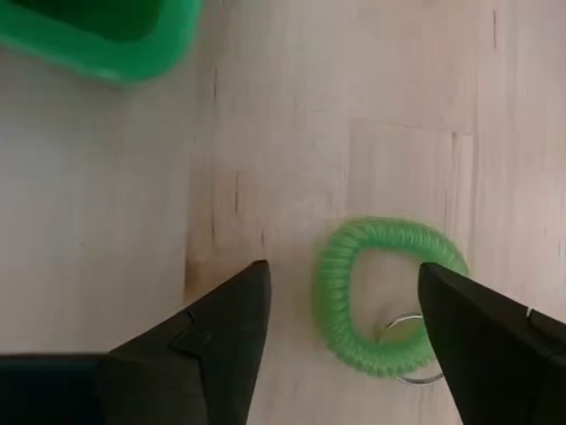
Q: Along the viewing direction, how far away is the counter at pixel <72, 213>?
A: about 95mm
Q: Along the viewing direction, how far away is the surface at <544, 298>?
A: about 130mm
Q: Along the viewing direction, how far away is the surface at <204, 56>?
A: about 101mm
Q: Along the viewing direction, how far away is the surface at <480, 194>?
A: about 122mm
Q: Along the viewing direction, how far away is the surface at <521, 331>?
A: about 63mm
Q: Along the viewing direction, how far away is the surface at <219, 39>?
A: about 101mm
